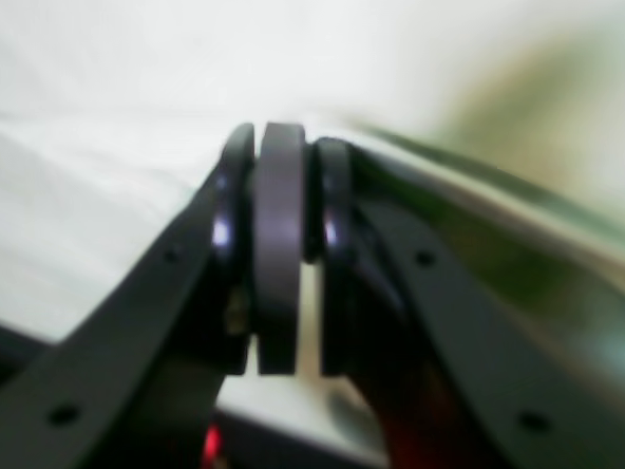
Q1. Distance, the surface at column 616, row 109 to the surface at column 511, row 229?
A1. about 3.2 centimeters

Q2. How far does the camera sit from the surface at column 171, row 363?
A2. about 7.0 centimeters

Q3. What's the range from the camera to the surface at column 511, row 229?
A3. about 12.6 centimeters

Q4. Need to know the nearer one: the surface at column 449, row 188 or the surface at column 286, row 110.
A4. the surface at column 449, row 188

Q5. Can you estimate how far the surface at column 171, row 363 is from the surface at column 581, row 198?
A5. about 8.6 centimeters

